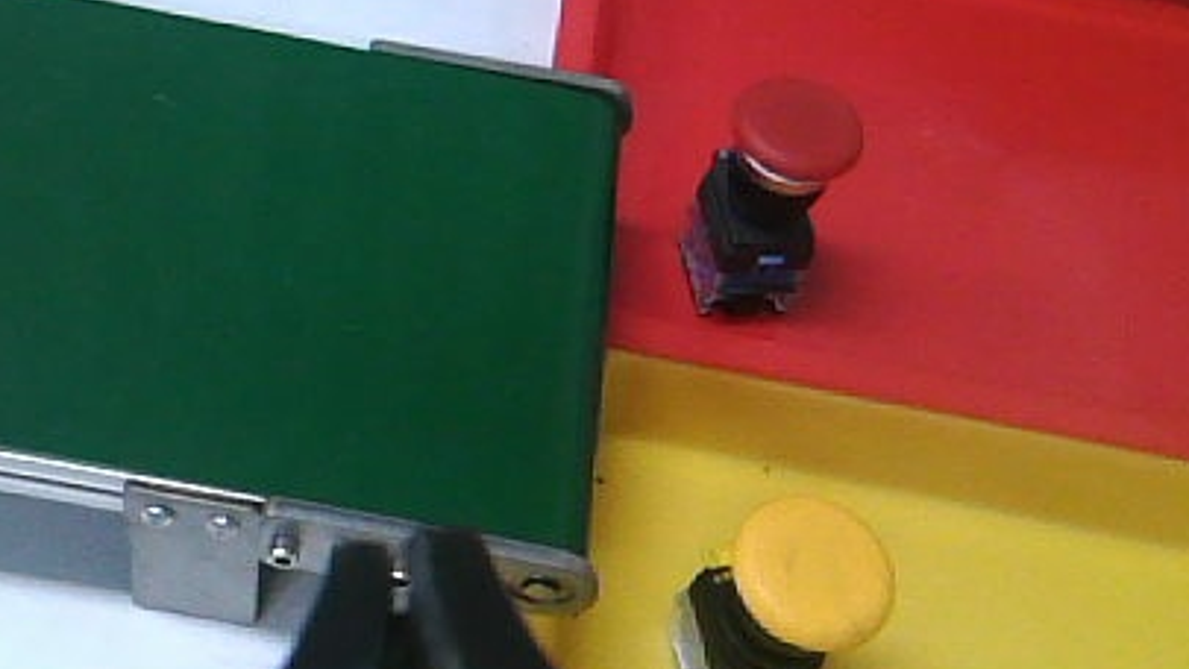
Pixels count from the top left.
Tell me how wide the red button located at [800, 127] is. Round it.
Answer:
Approx. 3 centimetres.
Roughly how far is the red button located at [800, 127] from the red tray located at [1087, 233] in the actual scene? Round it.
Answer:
Approx. 15 centimetres.
